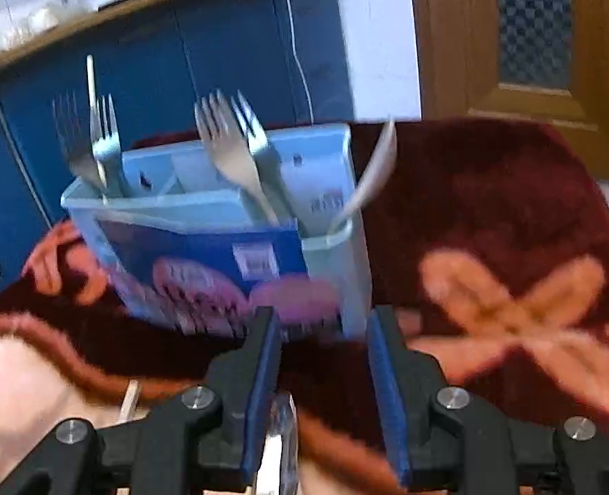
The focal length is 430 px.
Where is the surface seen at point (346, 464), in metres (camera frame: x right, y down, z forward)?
(0.020, 0.111, 0.197)

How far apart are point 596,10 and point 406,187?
1.166 metres

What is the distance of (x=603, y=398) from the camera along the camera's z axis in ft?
0.601

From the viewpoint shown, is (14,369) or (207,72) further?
(207,72)

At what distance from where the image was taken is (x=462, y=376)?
222mm

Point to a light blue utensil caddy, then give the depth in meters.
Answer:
(216, 242), 0.206 meters

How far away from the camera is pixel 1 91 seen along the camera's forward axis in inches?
22.73

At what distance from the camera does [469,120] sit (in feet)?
1.551

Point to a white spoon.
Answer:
(376, 173)

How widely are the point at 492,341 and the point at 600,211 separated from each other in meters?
0.173

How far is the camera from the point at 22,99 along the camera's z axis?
620 mm

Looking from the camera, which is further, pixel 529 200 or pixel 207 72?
pixel 207 72

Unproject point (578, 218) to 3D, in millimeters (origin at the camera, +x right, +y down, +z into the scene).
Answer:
(226, -20, 298)

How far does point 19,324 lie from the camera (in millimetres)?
321

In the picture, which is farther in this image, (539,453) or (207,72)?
(207,72)

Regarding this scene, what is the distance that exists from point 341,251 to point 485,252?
0.443 ft

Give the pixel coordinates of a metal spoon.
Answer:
(275, 485)

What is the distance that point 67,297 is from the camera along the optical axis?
0.369 m

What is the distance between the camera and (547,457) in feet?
0.215
